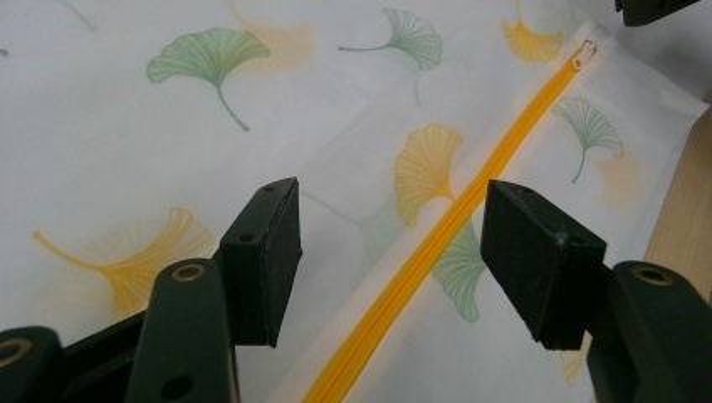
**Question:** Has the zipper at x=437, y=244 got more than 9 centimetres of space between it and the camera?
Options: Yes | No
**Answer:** Yes

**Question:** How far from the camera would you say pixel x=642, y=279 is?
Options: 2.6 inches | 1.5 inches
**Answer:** 2.6 inches

